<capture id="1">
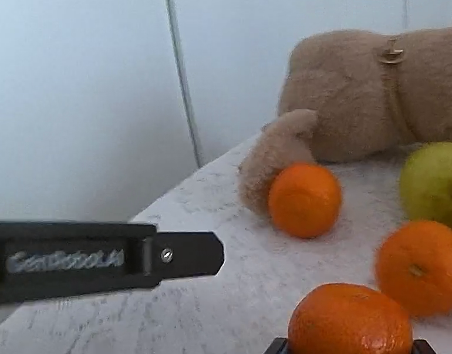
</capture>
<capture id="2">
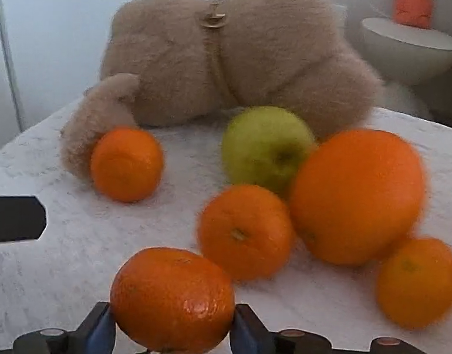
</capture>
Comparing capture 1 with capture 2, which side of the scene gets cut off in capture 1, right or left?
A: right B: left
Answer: A
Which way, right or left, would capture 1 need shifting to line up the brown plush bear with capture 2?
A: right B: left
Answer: B
